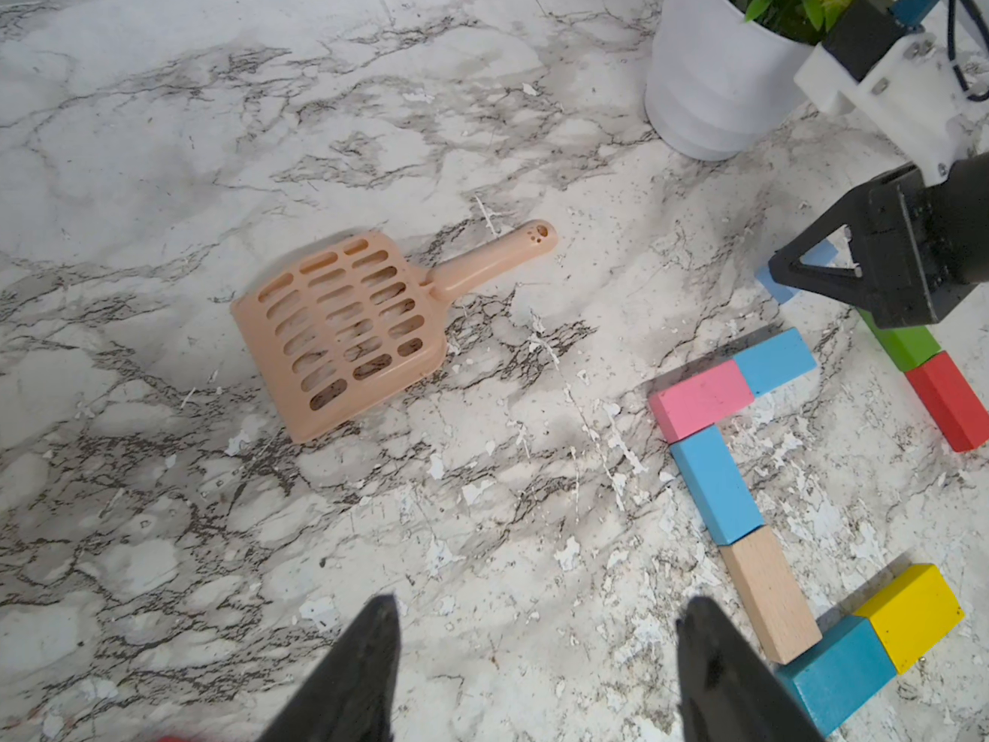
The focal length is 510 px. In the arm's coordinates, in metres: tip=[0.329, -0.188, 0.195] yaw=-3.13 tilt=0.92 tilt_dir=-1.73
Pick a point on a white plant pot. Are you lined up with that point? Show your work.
White plant pot: pixel (722, 92)
Going straight down, the gripper lands at: (459, 591)
Offset right in the image ≈ 0.150 m
Offset up in the image ≈ 0.279 m
Image right, in the arm's axes = (cos(yaw), sin(yaw)) = (cos(-3.13), sin(-3.13)) = (-1.000, -0.012)
Image up, in the arm's axes = (-sin(yaw), cos(yaw)) = (0.012, -1.000)
Move = offset right × image right + offset up × image up = 0.150 × (-1.000, -0.012) + 0.279 × (0.012, -1.000) = (-0.147, -0.281) m
New position = tip + move = (0.329, -0.188) + (-0.147, -0.281) = (0.182, -0.469) m
Length of the move = √((-0.147)² + (-0.281)²) = 0.317 m
Lined up (within 0.02 m)? 0.317 ≥ 0.02, so no
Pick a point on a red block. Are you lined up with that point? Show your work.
Red block: pixel (963, 419)
Going straight down, the gripper lands at: (459, 591)
Offset right in the image ≈ 0.334 m
Offset up in the image ≈ 0.098 m
Image right, in the arm's axes = (cos(yaw), sin(yaw)) = (cos(-3.13), sin(-3.13)) = (-1.000, -0.012)
Image up, in the arm's axes = (-sin(yaw), cos(yaw)) = (0.012, -1.000)
Move = offset right × image right + offset up × image up = 0.334 × (-1.000, -0.012) + 0.098 × (0.012, -1.000) = (-0.333, -0.102) m
New position = tip + move = (0.329, -0.188) + (-0.333, -0.102) = (-0.004, -0.290) m
Length of the move = √((-0.333)² + (-0.102)²) = 0.348 m
Lined up (within 0.02 m)? 0.348 ≥ 0.02, so no
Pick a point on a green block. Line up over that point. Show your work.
Green block: pixel (913, 346)
Going straight down, the gripper lands at: (459, 591)
Offset right in the image ≈ 0.310 m
Offset up in the image ≈ 0.145 m
Image right, in the arm's axes = (cos(yaw), sin(yaw)) = (cos(-3.13), sin(-3.13)) = (-1.000, -0.012)
Image up, in the arm's axes = (-sin(yaw), cos(yaw)) = (0.012, -1.000)
Move = offset right × image right + offset up × image up = 0.310 × (-1.000, -0.012) + 0.145 × (0.012, -1.000) = (-0.308, -0.149) m
New position = tip + move = (0.329, -0.188) + (-0.308, -0.149) = (0.021, -0.337) m
Length of the move = √((-0.308)² + (-0.149)²) = 0.342 m
Lined up before the move (within 0.02 m)? 0.342 ≥ 0.02, so no
